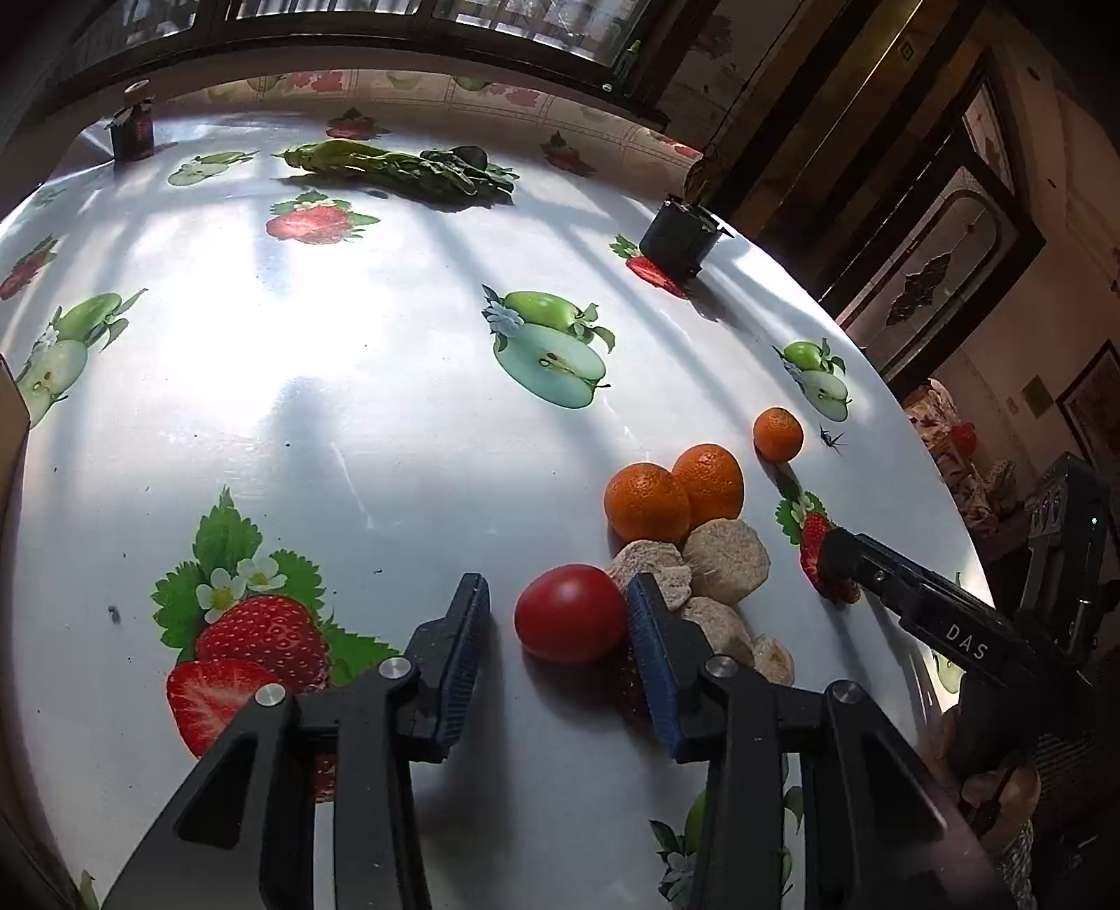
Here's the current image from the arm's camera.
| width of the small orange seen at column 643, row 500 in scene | 3.0 centimetres |
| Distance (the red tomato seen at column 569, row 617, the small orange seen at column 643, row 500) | 5.1 centimetres |
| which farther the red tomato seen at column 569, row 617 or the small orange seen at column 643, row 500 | the small orange |
